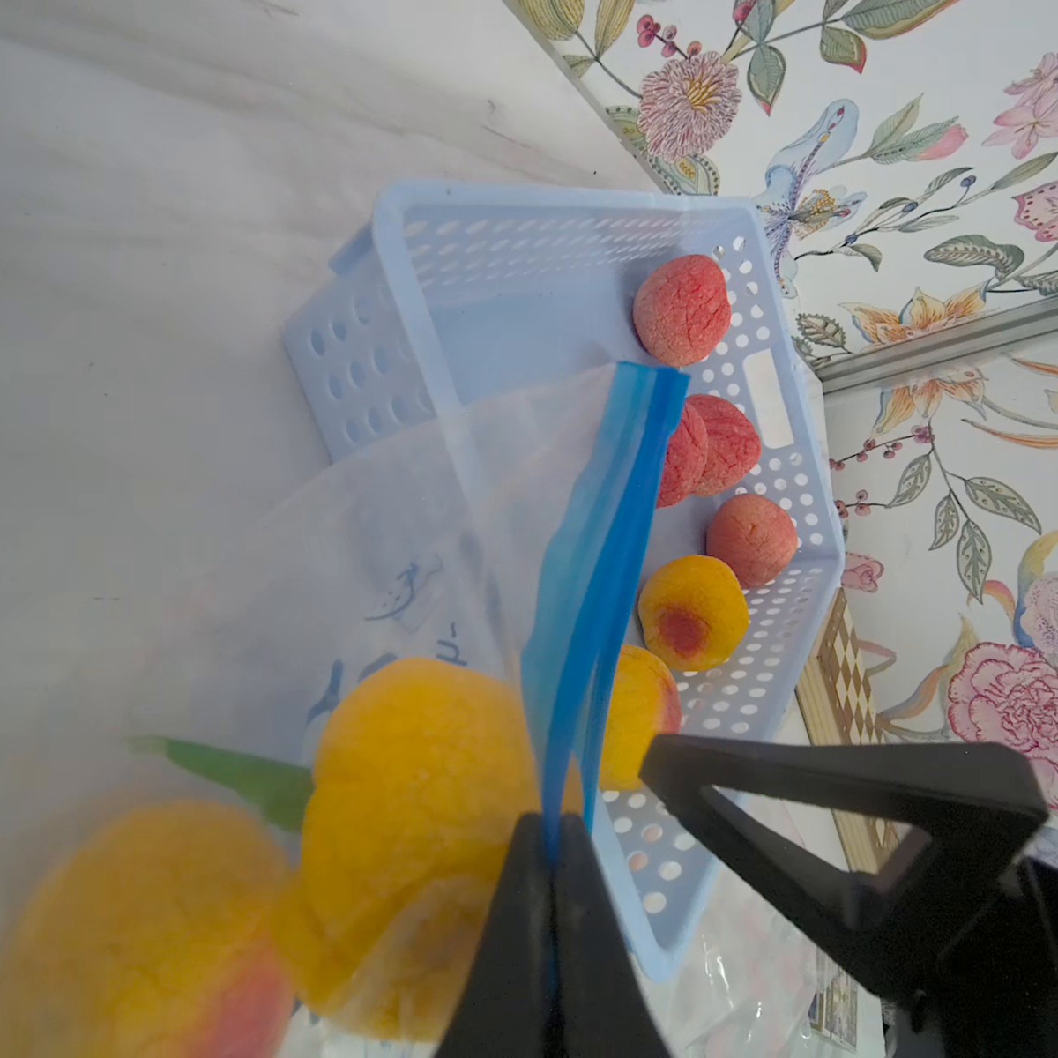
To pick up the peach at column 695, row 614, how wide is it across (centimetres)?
6.0 centimetres
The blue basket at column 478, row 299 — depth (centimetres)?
28.4 centimetres
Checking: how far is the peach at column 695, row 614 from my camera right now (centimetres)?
32.8 centimetres
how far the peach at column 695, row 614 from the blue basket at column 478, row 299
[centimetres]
19.2 centimetres
